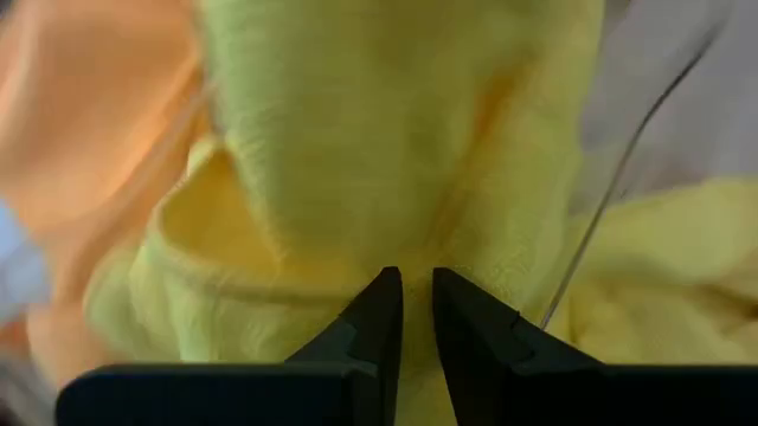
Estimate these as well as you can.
The orange towel near (101,77) is positioned to the gripper's left.
For the fingers to point right at the yellow towel near (393,160), the wrist-cam view says move up.
On the wrist cam picture, the orange towel near (101,77) is away from where the fingers aim, vertically, by 2.2 inches up.
Only counting the approach direction, the orange towel near (101,77) is forward of the fingertip plane by 5.6 inches.
Looking through the camera, the yellow towel near (393,160) is about 4.8 inches away.
